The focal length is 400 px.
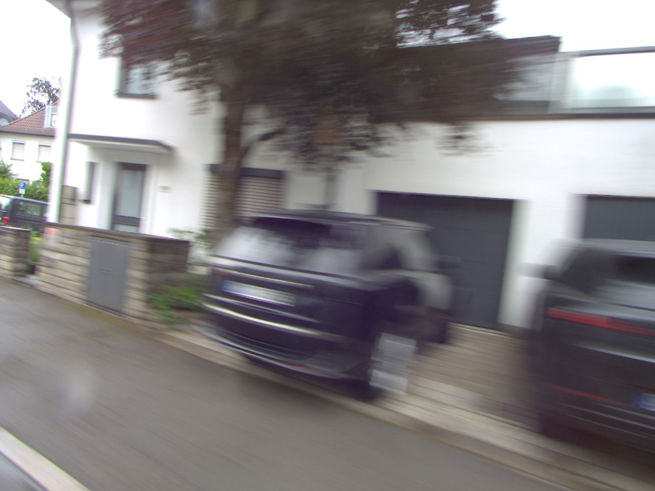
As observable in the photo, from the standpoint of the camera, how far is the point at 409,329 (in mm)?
4437

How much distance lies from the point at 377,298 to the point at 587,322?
1.56 m

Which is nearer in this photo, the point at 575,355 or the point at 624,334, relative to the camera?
the point at 624,334

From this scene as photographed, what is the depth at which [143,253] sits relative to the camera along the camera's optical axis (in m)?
5.70

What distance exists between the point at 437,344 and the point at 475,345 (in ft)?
2.36

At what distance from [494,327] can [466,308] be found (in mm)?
614

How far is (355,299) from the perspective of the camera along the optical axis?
3.46 m

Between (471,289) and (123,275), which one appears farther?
(471,289)

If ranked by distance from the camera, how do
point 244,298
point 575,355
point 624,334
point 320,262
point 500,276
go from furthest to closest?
point 500,276 > point 320,262 > point 244,298 > point 575,355 > point 624,334

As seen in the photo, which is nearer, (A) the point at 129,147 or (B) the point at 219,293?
(B) the point at 219,293

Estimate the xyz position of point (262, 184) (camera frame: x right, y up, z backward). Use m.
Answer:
(-1.48, 1.32, -9.07)

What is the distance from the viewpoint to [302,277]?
3351mm

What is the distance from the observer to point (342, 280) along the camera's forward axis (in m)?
3.33

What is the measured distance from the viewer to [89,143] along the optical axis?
915cm

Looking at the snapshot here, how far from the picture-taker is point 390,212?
8954mm

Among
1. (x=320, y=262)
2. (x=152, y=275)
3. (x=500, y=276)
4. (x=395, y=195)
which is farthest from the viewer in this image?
(x=395, y=195)

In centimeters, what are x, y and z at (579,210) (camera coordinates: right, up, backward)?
(444, 59, -745)

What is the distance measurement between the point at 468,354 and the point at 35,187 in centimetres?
3302

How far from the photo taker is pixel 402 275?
4.20 m

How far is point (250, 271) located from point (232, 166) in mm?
3749

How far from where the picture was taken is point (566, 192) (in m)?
7.56

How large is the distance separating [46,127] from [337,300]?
40668 millimetres

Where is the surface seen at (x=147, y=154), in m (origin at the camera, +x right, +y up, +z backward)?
(-4.35, 2.11, -9.56)
